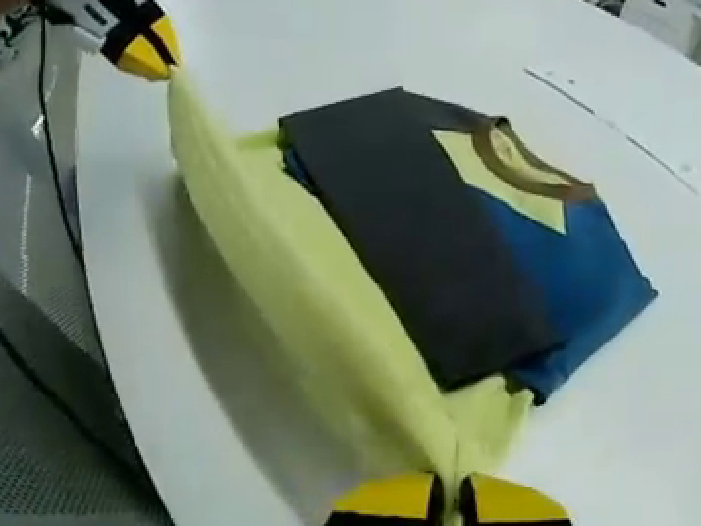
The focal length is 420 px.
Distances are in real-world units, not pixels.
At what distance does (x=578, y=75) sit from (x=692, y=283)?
38.3 cm

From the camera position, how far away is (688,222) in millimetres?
317

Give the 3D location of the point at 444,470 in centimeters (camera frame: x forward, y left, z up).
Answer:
(11.0, -2.6, -6.2)

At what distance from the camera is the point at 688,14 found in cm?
131.1

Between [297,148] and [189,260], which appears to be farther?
[297,148]

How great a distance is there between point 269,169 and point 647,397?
35.0cm

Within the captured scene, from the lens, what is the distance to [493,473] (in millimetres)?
200

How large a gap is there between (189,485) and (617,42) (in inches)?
37.91

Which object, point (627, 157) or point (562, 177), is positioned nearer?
point (562, 177)

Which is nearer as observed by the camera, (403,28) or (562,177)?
(562,177)

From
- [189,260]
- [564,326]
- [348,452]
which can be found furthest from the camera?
[189,260]

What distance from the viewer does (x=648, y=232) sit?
12.17 inches

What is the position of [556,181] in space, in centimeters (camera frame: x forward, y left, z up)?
(34.0, -18.5, 7.7)

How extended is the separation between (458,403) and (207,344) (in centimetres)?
16.3

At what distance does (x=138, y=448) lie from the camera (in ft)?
0.71

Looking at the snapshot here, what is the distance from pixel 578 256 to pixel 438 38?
1.416ft

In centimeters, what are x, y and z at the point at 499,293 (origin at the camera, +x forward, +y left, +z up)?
(26.6, -10.0, -2.1)

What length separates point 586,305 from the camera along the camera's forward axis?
257mm

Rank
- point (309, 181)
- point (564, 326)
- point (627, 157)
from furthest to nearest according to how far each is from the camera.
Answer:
point (627, 157), point (309, 181), point (564, 326)

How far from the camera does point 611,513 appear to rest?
17.4 centimetres

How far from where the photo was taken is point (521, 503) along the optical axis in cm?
8.1

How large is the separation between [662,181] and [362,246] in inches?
13.59

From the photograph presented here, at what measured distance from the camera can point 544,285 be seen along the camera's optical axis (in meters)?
0.27
